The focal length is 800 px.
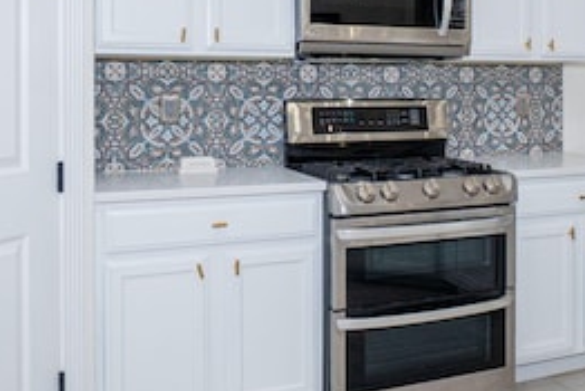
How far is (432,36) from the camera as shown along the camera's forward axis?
3.31 meters

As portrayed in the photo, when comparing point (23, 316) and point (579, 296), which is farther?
point (579, 296)

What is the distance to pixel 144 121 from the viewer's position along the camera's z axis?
343 centimetres

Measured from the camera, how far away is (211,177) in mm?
3205

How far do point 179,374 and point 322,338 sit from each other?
52cm

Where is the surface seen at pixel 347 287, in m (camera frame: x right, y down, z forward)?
(0.21, 0.33, 3.01)

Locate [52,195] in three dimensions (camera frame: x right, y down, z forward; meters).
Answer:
(-0.72, -0.01, 2.64)

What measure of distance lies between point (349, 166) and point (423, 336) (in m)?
0.74

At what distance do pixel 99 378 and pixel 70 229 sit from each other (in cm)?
54

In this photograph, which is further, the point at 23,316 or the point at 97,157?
the point at 97,157

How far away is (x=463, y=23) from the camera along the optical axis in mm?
3347

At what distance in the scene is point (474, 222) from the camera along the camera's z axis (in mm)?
3128

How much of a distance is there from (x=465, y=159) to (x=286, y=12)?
3.64 ft

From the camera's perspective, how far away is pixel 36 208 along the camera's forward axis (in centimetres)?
259

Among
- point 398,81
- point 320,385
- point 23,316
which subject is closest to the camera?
point 23,316

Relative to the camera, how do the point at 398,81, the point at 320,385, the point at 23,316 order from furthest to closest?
the point at 398,81, the point at 320,385, the point at 23,316

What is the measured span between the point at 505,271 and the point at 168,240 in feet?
4.32

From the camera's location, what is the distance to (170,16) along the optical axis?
3072 millimetres

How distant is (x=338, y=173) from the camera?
3166mm

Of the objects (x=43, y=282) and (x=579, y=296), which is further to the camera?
(x=579, y=296)

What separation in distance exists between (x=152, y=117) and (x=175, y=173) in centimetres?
26

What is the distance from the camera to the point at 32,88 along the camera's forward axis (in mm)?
2528

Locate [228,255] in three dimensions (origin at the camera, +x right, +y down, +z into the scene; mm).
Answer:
(-213, 205, 2972)
